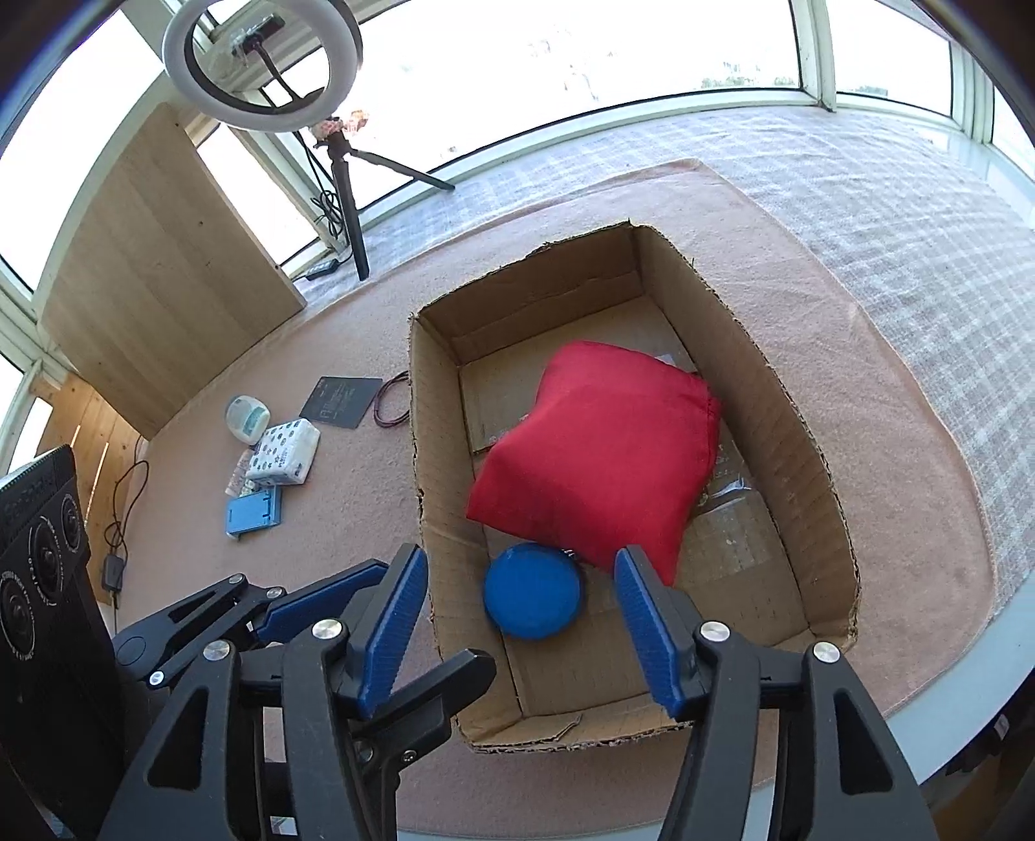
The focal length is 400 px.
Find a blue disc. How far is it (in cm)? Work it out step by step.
Location: (533, 598)
Edge pixels: (483, 591), (585, 591)
Size in the image = 585 - 483 = 102 px
True size ≈ 5.1 cm
Depth = focal length · true size / size in the image = 400 · 5.1 / 102 = 20.0 cm
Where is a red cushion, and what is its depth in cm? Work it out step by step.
Location: (598, 449)
Edge pixels: (519, 422), (702, 491)
Size in the image = √((702 - 519)² + (491 - 422)²) = 196 px
True size ≈ 9.2 cm
Depth = focal length · true size / size in the image = 400 · 9.2 / 196 = 18.8 cm
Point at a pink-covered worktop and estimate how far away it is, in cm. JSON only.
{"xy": [363, 517], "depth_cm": 27.5}
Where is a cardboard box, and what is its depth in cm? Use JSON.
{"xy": [776, 414], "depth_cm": 15.2}
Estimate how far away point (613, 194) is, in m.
0.346
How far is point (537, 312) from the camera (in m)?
0.268
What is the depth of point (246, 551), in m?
0.310
